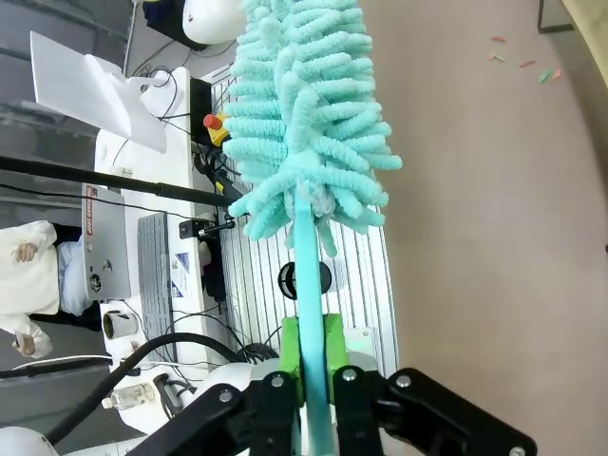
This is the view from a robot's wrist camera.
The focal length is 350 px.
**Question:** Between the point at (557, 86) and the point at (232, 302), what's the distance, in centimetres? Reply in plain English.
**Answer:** The distance from the point at (557, 86) to the point at (232, 302) is 84.1 cm.

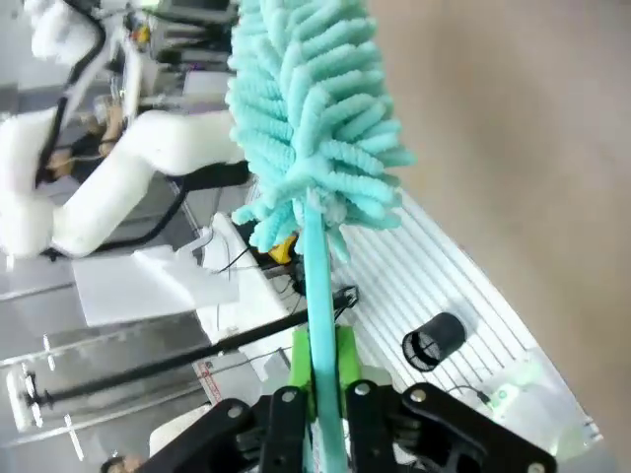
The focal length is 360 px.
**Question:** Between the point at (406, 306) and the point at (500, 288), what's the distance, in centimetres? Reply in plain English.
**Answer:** The distance from the point at (406, 306) to the point at (500, 288) is 22.9 cm.

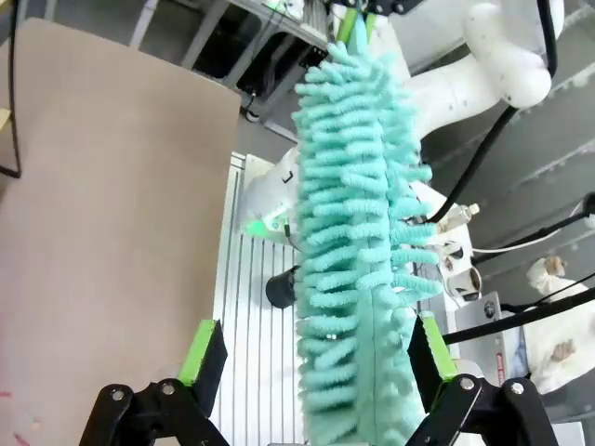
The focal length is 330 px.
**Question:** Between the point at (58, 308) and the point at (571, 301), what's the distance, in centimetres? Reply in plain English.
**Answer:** The distance from the point at (58, 308) to the point at (571, 301) is 71.1 cm.

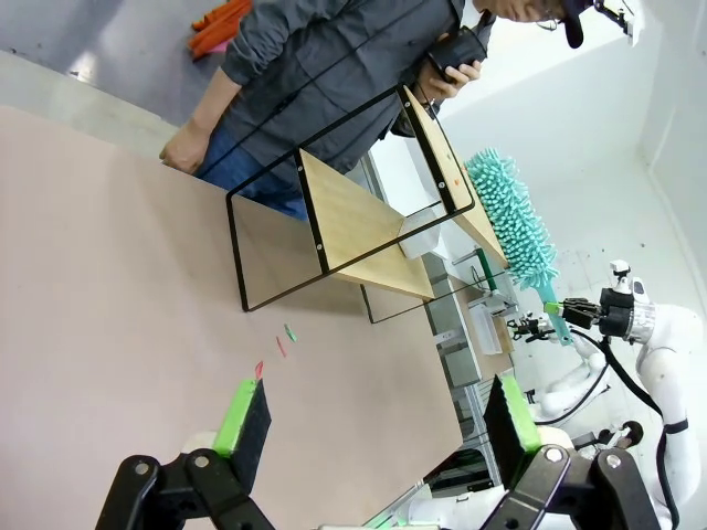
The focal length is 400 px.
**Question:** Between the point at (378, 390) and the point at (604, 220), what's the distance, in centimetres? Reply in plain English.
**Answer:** The distance from the point at (378, 390) to the point at (604, 220) is 374.4 cm.

